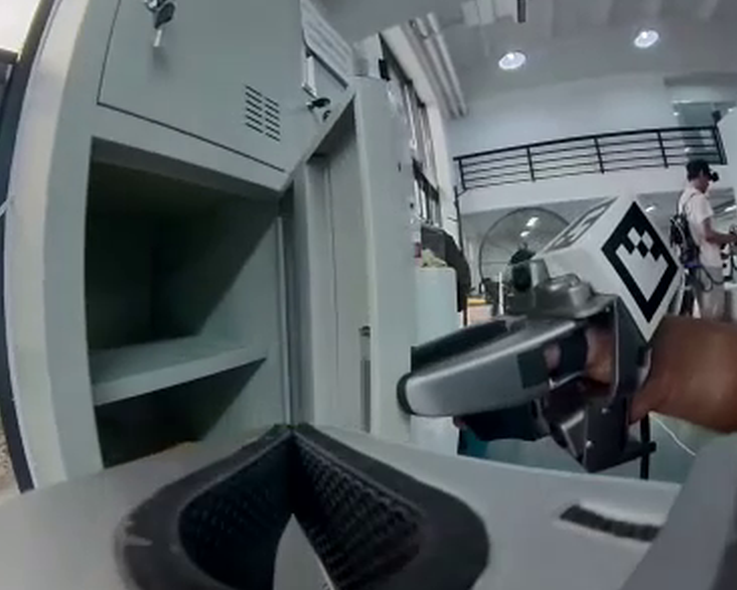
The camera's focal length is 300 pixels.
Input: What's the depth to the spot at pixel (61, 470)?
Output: 13.6 cm from the camera.
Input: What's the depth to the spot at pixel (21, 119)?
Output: 37.0 cm from the camera.
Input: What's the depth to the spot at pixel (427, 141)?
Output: 599.1 cm from the camera.
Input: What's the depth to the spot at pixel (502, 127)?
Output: 644.3 cm from the camera.
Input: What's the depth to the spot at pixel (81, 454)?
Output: 14.6 cm from the camera.
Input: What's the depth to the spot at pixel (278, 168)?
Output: 37.2 cm from the camera.
